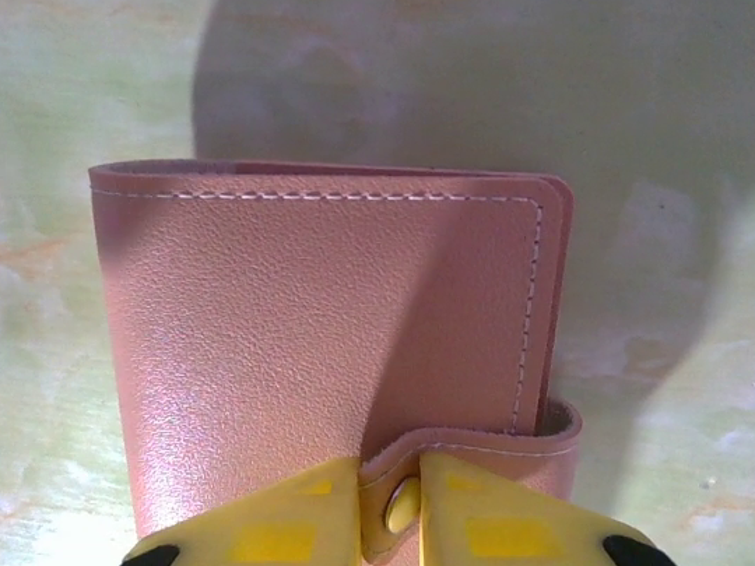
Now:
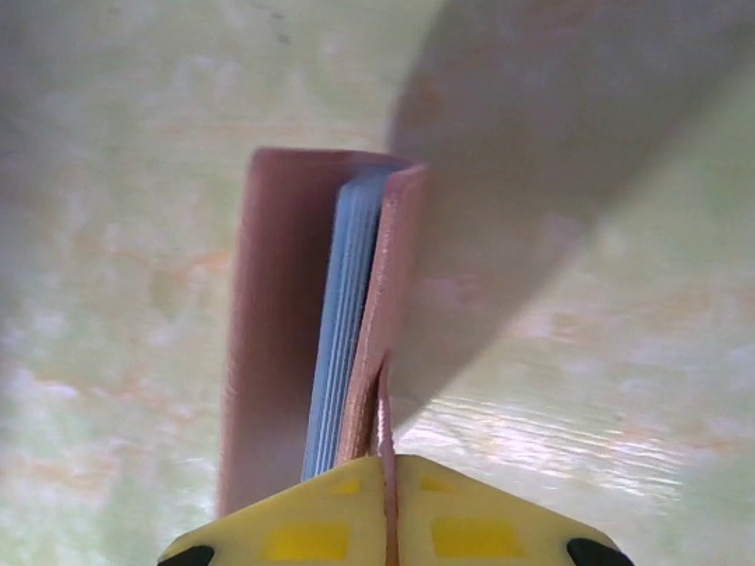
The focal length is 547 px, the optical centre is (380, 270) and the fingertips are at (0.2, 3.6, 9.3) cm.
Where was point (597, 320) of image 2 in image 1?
[699, 349]
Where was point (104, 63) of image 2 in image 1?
out of view
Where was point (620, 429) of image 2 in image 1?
[704, 500]
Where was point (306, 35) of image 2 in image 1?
out of view
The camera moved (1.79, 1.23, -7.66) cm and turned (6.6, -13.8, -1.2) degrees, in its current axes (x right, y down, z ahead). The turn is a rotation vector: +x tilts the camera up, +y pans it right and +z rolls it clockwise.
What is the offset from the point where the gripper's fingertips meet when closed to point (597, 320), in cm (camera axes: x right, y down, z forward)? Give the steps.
In image 1: (699, 349)
Lens distortion: small
Without the rotation = (699, 349) rotated by (-6.6, 13.8, 1.2) degrees = (920, 448)
Shift in x = 920 - 597 = 323 px
Pixels from centre = 920 - 380 = 540 px
Depth = (focal length * move right - pixels from centre * move ahead) / shift = (547 * 1.79 - 540 * (-7.66)) / 323 = (979.13 - (-4136.4)) / 323 = 5115.53 / 323 = 15.8 cm
Right of the camera = (x - centre x) * depth / focal length = (597 - 380) * 15.8 / 547 = 6.3 cm
Down from the camera = (y - centre y) * depth / focal length = (320 - 270) * 15.8 / 547 = 1.4 cm
From the fingertips = (right, down, depth) - fingertips = (6.3, 1.4, 15.8) - (0.2, 3.6, 9.3) = (6.1, -2.2, 6.5) cm
Would closing now pinch that exact spot? no
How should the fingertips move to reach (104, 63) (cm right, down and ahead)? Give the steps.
In image 1: out of view, so can't triangulate
Estimated depth: about 19.3 cm
Right of the camera: about -9.9 cm
Down from the camera: about -7.4 cm
From the fingertips = (right, down, depth) - fingertips = (-9.9, -7.4, 19.3) - (0.2, 3.6, 9.3) = (-10.1, -11.0, 10.0) cm
Would closing now pinch that exact spot? no
